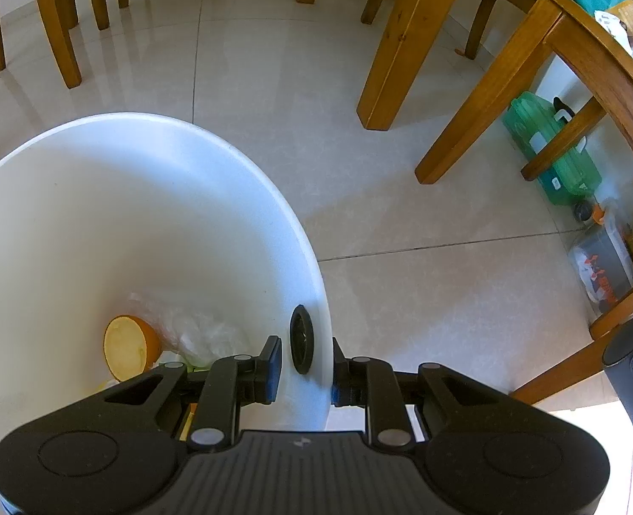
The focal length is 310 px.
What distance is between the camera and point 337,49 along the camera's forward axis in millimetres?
687

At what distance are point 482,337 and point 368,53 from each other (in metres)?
0.756

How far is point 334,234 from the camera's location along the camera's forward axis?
1.474ft

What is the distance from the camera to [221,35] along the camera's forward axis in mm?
631

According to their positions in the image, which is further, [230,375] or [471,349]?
[471,349]

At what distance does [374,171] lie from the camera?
519 millimetres

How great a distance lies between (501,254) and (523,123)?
0.456 meters

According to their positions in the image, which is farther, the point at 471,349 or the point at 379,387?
the point at 471,349

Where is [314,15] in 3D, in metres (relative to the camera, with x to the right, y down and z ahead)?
(0.002, -0.794, 0.776)

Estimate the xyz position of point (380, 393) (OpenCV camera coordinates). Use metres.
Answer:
(0.016, 0.034, 0.071)

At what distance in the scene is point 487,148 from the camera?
0.645 meters

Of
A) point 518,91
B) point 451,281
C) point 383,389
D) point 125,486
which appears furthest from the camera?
point 451,281

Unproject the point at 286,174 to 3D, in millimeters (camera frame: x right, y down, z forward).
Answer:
(-48, -133, 477)

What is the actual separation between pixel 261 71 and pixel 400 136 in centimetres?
33.4

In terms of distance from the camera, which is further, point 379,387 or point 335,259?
point 335,259

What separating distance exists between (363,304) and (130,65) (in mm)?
744

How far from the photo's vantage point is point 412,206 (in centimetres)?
50.5

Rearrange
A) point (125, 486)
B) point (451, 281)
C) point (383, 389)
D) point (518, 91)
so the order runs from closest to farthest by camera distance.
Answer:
point (125, 486) < point (383, 389) < point (518, 91) < point (451, 281)

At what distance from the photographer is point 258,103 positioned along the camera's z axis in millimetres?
535

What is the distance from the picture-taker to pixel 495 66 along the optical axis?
0.992 ft

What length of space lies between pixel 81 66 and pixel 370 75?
73.3cm

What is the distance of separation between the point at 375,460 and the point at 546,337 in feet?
2.032

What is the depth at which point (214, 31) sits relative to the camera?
638 mm
